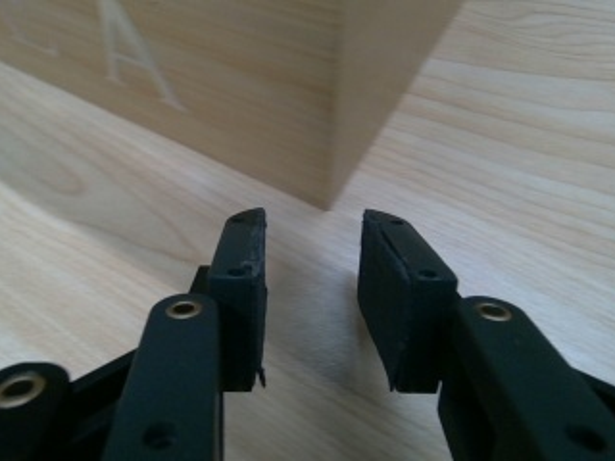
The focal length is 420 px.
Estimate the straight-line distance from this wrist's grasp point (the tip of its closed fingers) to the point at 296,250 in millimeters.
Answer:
9

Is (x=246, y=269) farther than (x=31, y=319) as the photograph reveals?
No

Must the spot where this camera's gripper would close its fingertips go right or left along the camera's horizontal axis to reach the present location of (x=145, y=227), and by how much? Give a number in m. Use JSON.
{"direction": "left", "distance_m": 0.051}

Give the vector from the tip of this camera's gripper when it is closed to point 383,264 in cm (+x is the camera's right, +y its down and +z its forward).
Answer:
(1.3, 0.0, -3.0)

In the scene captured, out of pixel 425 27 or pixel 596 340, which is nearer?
pixel 596 340

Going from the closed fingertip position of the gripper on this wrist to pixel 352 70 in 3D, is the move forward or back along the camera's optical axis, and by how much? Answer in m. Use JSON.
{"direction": "back", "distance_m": 0.021}

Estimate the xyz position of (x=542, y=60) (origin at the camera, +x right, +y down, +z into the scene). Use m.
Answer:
(0.088, -0.064, 0.162)

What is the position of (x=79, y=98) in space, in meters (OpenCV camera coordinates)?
(-0.086, -0.050, 0.152)

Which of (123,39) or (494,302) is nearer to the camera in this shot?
(494,302)

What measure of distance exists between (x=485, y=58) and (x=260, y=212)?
0.389 feet

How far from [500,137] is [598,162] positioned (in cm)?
3.0

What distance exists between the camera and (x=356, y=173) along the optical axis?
0.14 metres

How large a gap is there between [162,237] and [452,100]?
110 millimetres

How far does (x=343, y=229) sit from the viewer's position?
0.407ft

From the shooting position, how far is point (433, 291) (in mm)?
71

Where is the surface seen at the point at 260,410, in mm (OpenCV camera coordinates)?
(-11, 43, 99)

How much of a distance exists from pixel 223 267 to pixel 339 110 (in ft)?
0.15

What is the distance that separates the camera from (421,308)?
0.237 ft

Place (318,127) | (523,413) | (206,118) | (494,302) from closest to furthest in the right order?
(523,413) < (494,302) < (318,127) < (206,118)

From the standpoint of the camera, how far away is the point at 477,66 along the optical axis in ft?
0.53

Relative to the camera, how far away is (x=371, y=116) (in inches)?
4.88

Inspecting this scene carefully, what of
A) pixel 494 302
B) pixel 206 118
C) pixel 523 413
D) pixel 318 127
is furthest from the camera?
pixel 206 118

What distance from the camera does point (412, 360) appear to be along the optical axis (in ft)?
0.25

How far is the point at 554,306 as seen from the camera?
0.369 ft

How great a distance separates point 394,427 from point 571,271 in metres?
0.07

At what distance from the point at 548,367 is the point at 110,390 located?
0.06 metres

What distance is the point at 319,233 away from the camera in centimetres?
12.3
